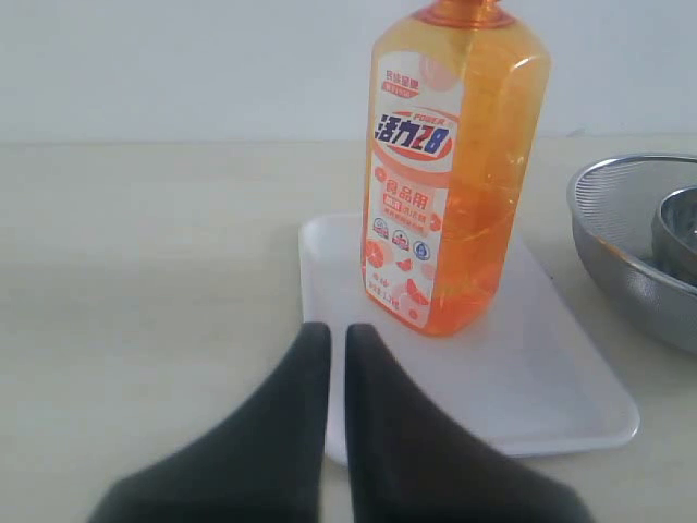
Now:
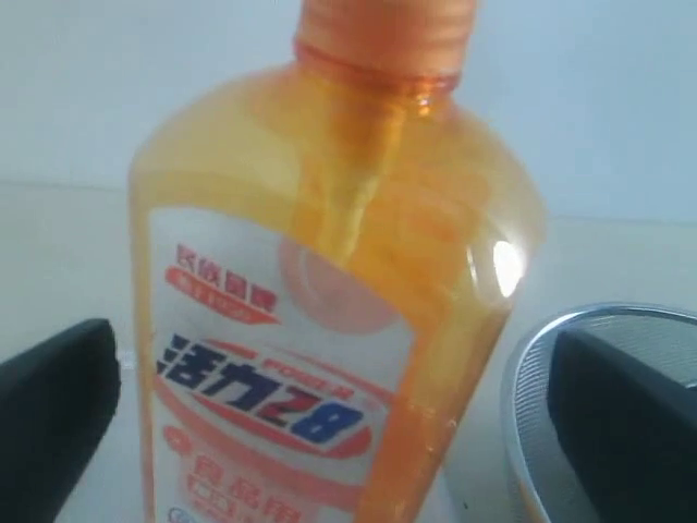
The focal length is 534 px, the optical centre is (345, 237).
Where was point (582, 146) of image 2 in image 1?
[618, 75]
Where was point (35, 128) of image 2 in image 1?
[234, 99]
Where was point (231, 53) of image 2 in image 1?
[360, 34]
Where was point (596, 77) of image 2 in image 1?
[623, 21]
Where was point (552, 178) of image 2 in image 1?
[598, 103]
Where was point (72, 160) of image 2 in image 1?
[255, 120]
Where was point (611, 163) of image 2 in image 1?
[643, 87]
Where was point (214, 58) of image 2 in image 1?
[349, 38]
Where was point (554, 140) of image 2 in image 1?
[596, 72]
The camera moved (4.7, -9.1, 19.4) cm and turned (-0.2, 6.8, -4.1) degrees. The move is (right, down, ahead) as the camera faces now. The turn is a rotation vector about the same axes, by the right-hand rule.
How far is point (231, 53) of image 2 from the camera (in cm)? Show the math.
Match in image 1: (360, 34)
Lens distortion: small
Without the rotation = (360, 34) rotated by (0.2, -6.8, 4.1) degrees = (311, 31)
Shift in x = 311 − 231 = 80 px
Pixels from centre = 311 − 345 = -34 px
Depth = (focal length × move right − pixels from centre × move ahead) / shift = (534 × 4.7 − (-34) × 19.4) / 80 = (2509.8 − (-659.6)) / 80 = 3169.4 / 80 = 39.6 cm
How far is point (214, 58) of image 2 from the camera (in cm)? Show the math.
Match in image 1: (349, 38)
Lens distortion: small
Without the rotation = (349, 38) rotated by (0.2, -6.8, 4.1) degrees = (300, 33)
Shift in x = 300 − 214 = 86 px
Pixels from centre = 300 − 345 = -45 px
Depth = (focal length × move right − pixels from centre × move ahead) / shift = (534 × 4.7 − (-45) × 19.4) / 86 = (2509.8 − (-873)) / 86 = 3382.8 / 86 = 39.3 cm
